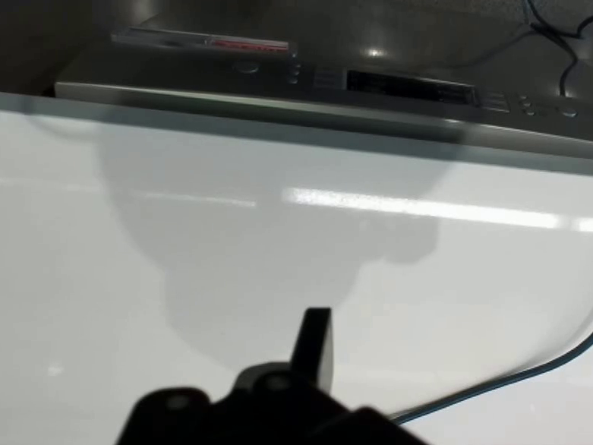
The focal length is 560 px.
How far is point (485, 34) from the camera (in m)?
0.995
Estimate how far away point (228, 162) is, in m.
0.441
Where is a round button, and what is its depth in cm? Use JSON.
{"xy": [247, 67], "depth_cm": 49.9}
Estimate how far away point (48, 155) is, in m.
0.433
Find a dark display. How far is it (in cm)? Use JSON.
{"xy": [366, 82], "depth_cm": 50.7}
